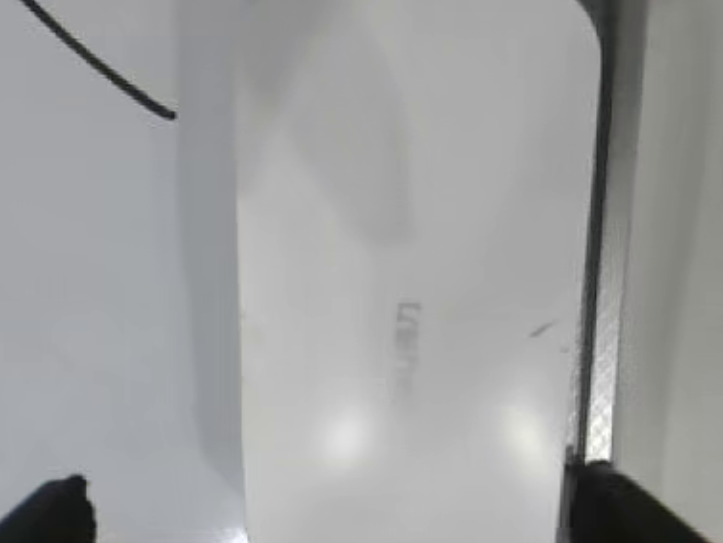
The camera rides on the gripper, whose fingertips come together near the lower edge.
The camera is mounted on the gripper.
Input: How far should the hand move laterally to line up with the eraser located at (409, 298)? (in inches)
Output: right 0.6 inches
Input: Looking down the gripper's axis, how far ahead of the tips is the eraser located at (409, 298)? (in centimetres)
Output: 5.4 centimetres
